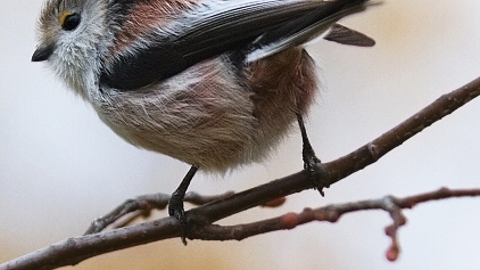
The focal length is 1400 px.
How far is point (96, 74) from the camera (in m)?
0.332
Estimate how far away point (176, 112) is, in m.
0.313
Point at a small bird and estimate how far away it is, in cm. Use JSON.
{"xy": [196, 58], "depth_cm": 31.5}
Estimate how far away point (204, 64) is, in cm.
31.4
